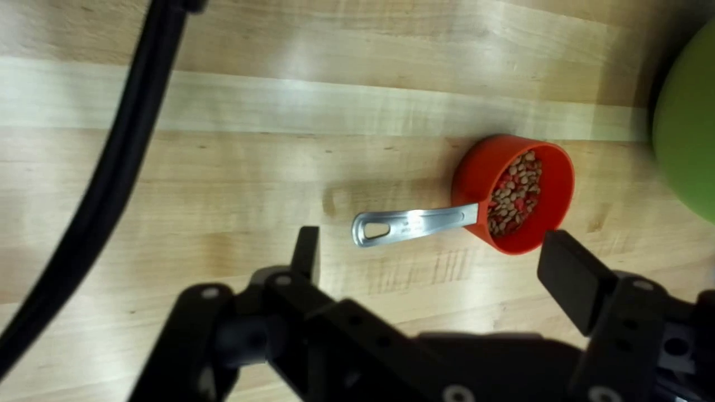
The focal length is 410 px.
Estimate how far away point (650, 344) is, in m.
0.086
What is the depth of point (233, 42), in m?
0.190
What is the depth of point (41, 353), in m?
0.197
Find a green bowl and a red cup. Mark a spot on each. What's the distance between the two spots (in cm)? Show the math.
Green bowl: at (683, 118), depth: about 27.6 cm
Red cup: at (485, 162), depth: about 24.0 cm
Offset across the image: about 14.9 cm
Depth offset = 27.6 - 24.0 = 3.6 cm
Distance = sqrt(offset across the image^2 + depth offset^2) = sqrt(14.9^2 + 3.6^2) = 15.3 cm
